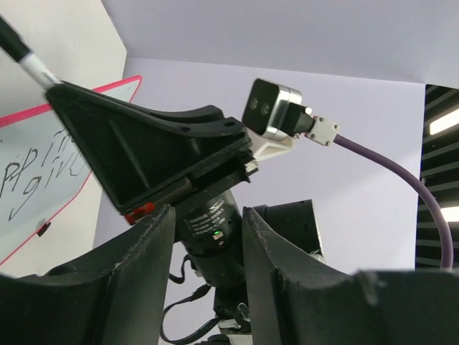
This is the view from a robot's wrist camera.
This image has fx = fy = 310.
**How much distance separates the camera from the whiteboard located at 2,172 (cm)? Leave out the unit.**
28.6

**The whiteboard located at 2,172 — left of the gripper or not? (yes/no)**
yes

